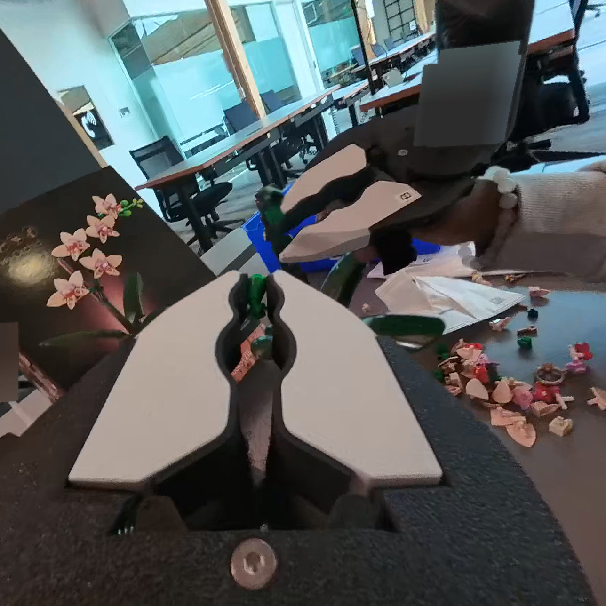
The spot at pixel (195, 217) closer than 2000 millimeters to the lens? No
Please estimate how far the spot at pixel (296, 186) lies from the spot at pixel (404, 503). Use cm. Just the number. 22
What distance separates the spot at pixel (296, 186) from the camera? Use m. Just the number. 0.25
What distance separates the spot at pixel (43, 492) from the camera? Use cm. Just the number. 6
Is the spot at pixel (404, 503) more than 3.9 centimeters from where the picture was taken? Yes
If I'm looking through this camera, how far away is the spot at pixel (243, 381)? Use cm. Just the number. 43
